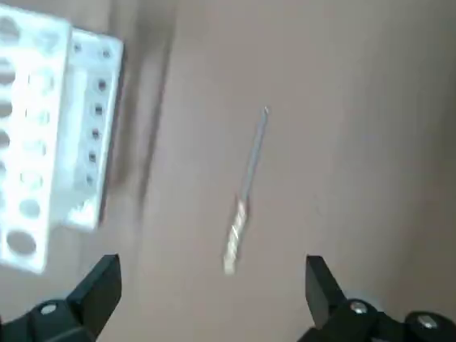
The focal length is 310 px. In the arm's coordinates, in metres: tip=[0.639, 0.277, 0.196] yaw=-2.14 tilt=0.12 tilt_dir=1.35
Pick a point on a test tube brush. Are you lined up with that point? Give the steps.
Test tube brush: pixel (245, 191)
Where the gripper would land: (245, 171)
Offset right in the image: about -0.001 m
Offset up in the image: about -0.023 m
Image right, in the arm's axes = (cos(yaw), sin(yaw)) = (cos(-2.14), sin(-2.14)) = (-0.539, -0.842)
Image up, in the arm's axes = (-sin(yaw), cos(yaw)) = (0.842, -0.539)
Move = offset right * image right + offset up * image up = -0.001 * (-0.539, -0.842) + (-0.023) * (0.842, -0.539) = (-0.019, 0.013) m
Target = tip + move = (0.639, 0.277) + (-0.019, 0.013) = (0.620, 0.290) m
Length of the move = sqrt((-0.019)^2 + 0.013^2) = 0.023 m
Lined up (within 0.02 m)? 0.023 >= 0.02, so no
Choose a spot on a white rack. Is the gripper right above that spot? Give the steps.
White rack: pixel (37, 127)
Where the gripper would land: (245, 171)
Offset right in the image: about -0.168 m
Offset up in the image: about 0.056 m
Image right, in the arm's axes = (cos(yaw), sin(yaw)) = (cos(-2.14), sin(-2.14)) = (-0.539, -0.842)
Image up, in the arm's axes = (-sin(yaw), cos(yaw)) = (0.842, -0.539)
Move = offset right * image right + offset up * image up = -0.168 * (-0.539, -0.842) + 0.056 * (0.842, -0.539) = (0.138, 0.111) m
Target = tip + move = (0.639, 0.277) + (0.138, 0.111) = (0.777, 0.388) m
Length of the move = sqrt(0.138^2 + 0.111^2) = 0.177 m
Lined up (within 0.02 m)? 0.177 >= 0.02, so no
